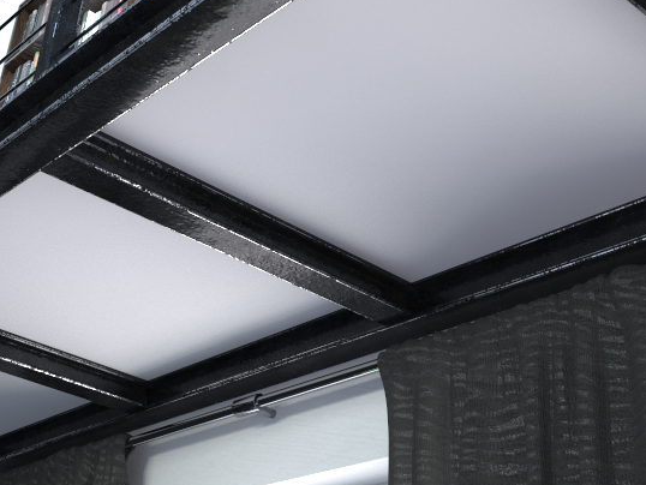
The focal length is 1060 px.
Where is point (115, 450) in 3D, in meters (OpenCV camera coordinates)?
(-0.51, 0.51, 2.66)

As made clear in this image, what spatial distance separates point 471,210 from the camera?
1852 millimetres

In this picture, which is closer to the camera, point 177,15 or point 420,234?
point 177,15

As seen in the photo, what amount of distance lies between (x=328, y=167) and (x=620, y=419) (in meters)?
0.59

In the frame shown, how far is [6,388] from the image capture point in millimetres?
2815

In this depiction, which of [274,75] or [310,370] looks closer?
[274,75]

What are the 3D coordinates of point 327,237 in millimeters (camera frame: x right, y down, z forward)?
(7, -11, 1965)

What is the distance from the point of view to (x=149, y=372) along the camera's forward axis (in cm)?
265

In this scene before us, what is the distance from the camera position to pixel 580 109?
1570mm

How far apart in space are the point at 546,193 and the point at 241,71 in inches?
22.9

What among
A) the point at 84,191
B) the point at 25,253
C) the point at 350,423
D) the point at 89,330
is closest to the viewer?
the point at 84,191

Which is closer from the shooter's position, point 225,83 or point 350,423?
point 225,83

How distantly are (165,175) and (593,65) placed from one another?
72 cm

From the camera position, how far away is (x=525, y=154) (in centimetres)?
168

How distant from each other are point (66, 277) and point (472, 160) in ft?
3.04

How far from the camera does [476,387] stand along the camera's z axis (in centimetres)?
186

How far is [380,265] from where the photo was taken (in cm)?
206

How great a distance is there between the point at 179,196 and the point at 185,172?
0.04 metres

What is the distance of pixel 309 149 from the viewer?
1.70 meters

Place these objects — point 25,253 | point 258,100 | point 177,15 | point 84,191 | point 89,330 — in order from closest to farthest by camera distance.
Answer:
point 177,15 → point 258,100 → point 84,191 → point 25,253 → point 89,330

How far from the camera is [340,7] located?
1385 millimetres

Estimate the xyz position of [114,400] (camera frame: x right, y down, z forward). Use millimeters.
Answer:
(-513, 386, 2646)

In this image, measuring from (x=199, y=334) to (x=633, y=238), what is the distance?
104 centimetres
